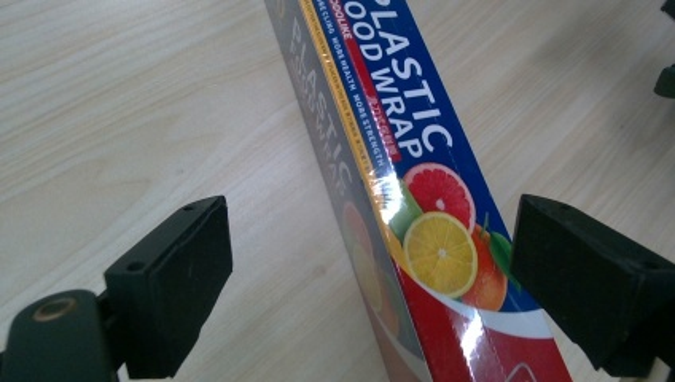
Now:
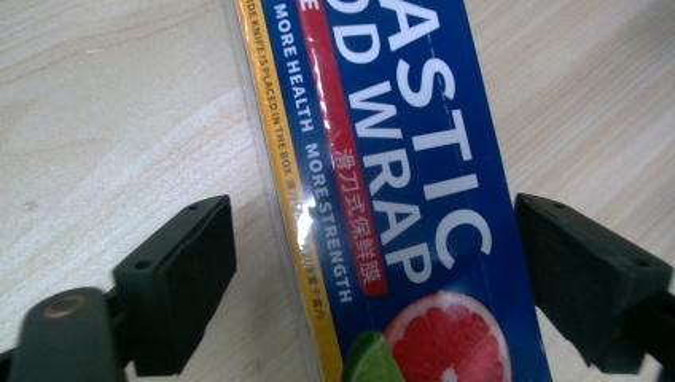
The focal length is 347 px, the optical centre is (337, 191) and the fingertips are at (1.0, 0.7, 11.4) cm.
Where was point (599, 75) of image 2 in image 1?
[521, 83]
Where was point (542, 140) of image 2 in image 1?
[490, 124]
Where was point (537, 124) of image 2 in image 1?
[485, 114]
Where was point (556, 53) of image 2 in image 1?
[489, 72]
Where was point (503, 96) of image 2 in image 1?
[459, 99]
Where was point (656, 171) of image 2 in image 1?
[573, 140]
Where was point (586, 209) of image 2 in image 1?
[528, 167]
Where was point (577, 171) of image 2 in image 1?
[518, 142]
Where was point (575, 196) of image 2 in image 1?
[519, 159]
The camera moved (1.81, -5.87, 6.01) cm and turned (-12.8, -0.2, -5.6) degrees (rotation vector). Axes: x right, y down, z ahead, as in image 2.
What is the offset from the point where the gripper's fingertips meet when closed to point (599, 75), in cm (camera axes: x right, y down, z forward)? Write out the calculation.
In image 1: (521, 83)
Lens distortion: small
Without the rotation = (521, 83) rotated by (12.8, 0.2, 5.6) degrees = (555, 11)
Shift in y = 11 - 75 = -64 px
Pixels from centre = 11 - 191 = -180 px
Depth = (focal length * move down - pixels from centre * move ahead) / shift = (347 * (-5.87) - (-180) * 6.01) / (-64) = (-2036.89 - (-1081.8)) / (-64) = -955.09 / (-64) = 14.9 cm
Right of the camera ≈ 11.4 cm
Down from the camera ≈ -5.1 cm
Offset = (right, down, depth) - fingertips = (11.4, -5.1, 14.9) - (1.0, 0.7, 11.4) = (10.4, -5.8, 3.5) cm
Would the fingertips close on that exact spot? no
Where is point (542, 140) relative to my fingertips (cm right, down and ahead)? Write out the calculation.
In image 1: (490, 124)
Lens distortion: small
Without the rotation = (490, 124) rotated by (12.8, 0.2, 5.6) degrees = (512, 55)
Shift in y = 55 - 140 = -85 px
Pixels from centre = 55 - 191 = -136 px
Depth = (focal length * move down - pixels from centre * move ahead) / shift = (347 * (-5.87) - (-136) * 6.01) / (-85) = (-2036.89 - (-817.36)) / (-85) = -1219.53 / (-85) = 14.3 cm
Right of the camera = (x - centre x) * depth / focal length = (542 - 337) * 14.3 / 347 = 8.4 cm
Down from the camera = (y - centre y) * depth / focal length = (140 - 191) * 14.3 / 347 = -2.1 cm
Offset = (right, down, depth) - fingertips = (8.4, -2.1, 14.3) - (1.0, 0.7, 11.4) = (7.4, -2.8, 2.9) cm
Would the fingertips close on that exact spot? no
